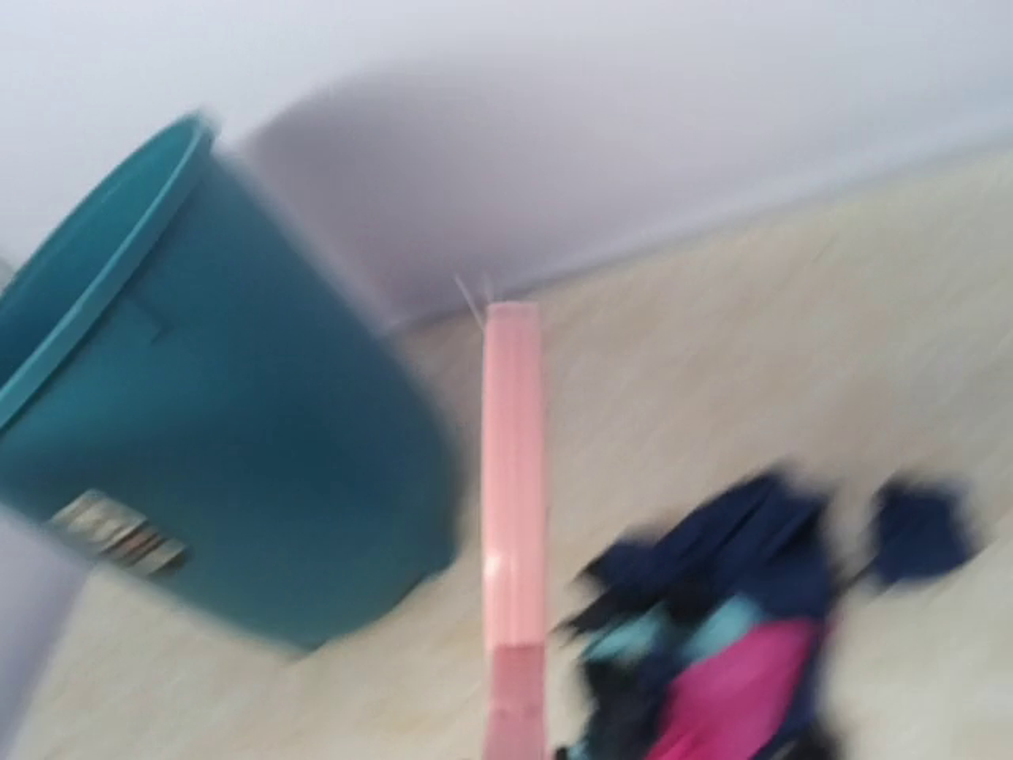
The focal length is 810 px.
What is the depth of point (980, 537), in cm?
31.3
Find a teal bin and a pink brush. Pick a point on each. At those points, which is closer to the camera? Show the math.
Teal bin: at (208, 429), depth: about 36.2 cm
Pink brush: at (515, 523), depth: about 12.1 cm
Compare the depths: 12.1 < 36.2
Closer: pink brush
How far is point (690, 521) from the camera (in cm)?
37.9
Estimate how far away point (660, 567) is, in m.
0.38
